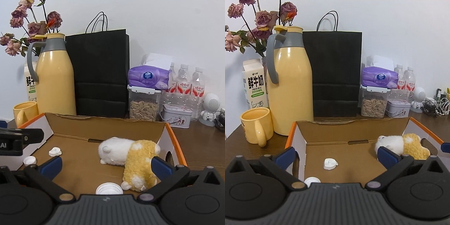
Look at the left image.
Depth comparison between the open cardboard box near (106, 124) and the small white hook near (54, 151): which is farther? That would be the open cardboard box.
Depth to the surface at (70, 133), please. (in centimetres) The depth is 35.7 centimetres.
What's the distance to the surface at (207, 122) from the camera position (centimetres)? I'd say 47.5 centimetres.
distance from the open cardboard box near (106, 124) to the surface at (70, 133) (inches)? Looks like 4.3 inches.
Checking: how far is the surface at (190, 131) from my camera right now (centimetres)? Approximately 41.5 centimetres.
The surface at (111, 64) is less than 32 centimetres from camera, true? Nope
